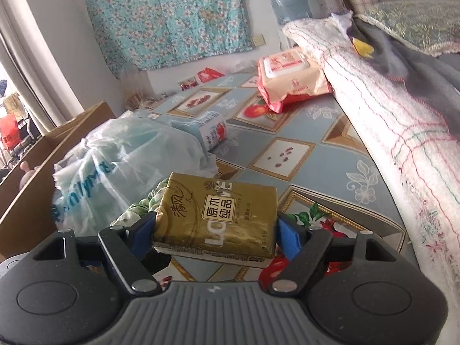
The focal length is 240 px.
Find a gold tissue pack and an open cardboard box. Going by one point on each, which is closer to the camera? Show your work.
Gold tissue pack: at (218, 218), depth ≈ 11.4 cm
Open cardboard box: at (29, 169), depth ≈ 44.9 cm
Comparison: 11.4 < 44.9
Closer to the camera: gold tissue pack
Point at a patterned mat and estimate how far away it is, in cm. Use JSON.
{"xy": [300, 132], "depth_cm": 33.0}
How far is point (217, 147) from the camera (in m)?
0.388
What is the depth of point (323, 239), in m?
0.078
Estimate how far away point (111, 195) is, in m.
0.267
